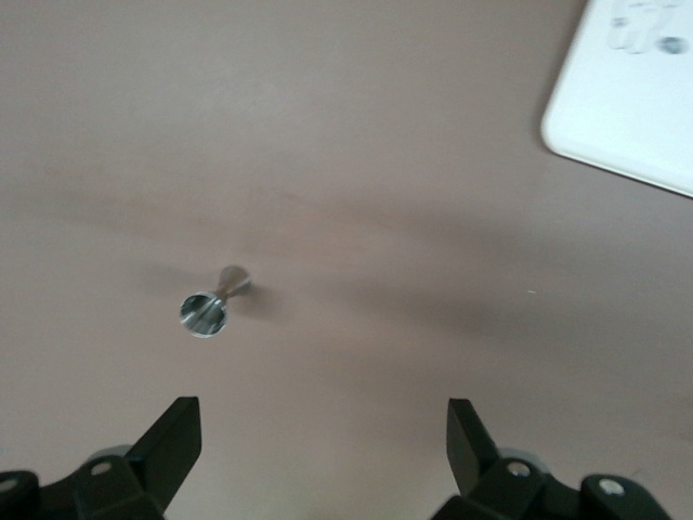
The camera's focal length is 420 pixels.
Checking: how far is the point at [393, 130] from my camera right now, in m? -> 0.482 meters.
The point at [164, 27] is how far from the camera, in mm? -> 459 millimeters.
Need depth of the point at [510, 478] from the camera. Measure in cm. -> 10.0 centimeters.
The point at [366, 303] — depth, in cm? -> 53.6 centimeters.
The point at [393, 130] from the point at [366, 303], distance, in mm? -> 213 millimeters.
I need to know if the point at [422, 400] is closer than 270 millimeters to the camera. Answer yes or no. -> No.
